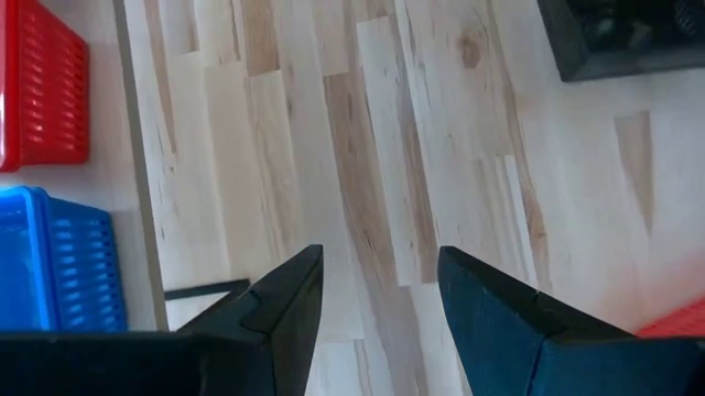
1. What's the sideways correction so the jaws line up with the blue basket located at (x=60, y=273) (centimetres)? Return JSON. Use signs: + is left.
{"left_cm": 17.2}
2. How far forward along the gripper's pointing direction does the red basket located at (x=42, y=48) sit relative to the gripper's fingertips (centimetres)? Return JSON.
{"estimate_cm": 13.7}
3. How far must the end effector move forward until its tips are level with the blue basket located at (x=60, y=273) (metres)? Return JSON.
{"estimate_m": 0.071}
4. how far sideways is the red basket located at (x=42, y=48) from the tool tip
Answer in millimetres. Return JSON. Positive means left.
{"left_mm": 201}
